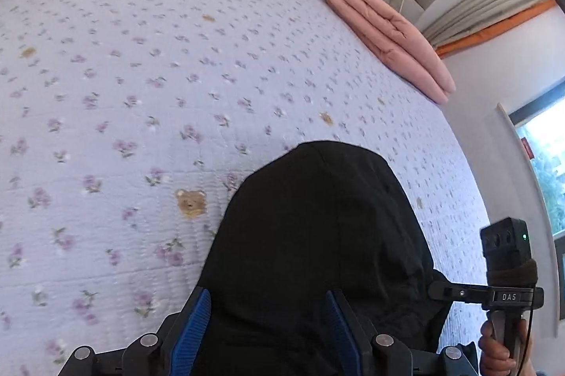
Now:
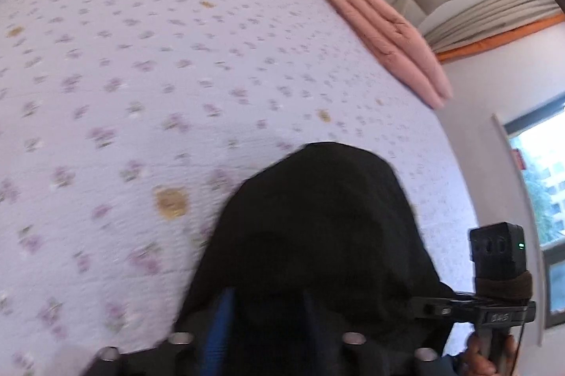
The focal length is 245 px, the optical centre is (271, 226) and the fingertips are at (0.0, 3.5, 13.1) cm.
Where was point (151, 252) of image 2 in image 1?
[175, 247]
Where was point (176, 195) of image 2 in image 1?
[195, 196]
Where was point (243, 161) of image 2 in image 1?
[252, 164]
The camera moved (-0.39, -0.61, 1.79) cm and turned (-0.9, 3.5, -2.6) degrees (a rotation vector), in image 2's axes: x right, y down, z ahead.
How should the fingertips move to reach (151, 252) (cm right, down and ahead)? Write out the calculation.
Same point in image 1: (175, 247)
Lens distortion: too large to triangulate
Depth by eye ≈ 11.6 cm
Right of the camera ≈ -6.2 cm
Down from the camera ≈ 1.4 cm
From the fingertips = (right, down, depth) - fingertips = (-6.2, 1.4, 11.6) - (0.0, 3.5, 13.1) = (-6.2, -2.1, -1.5) cm
Between the fingers? no
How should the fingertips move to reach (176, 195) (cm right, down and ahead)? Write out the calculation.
Same point in image 1: (195, 196)
Lens distortion: small
With the camera's turn undone = (195, 196) rotated by (0.9, -3.5, 2.6) degrees = (180, 188)
Shift in y = 188 - 195 = -7 px, too small to triangulate
Depth by eye ≈ 13.4 cm
Right of the camera ≈ -5.5 cm
Down from the camera ≈ -1.8 cm
From the fingertips = (right, down, depth) - fingertips = (-5.5, -1.8, 13.4) - (0.0, 3.5, 13.1) = (-5.5, -5.3, 0.3) cm
Between the fingers? no
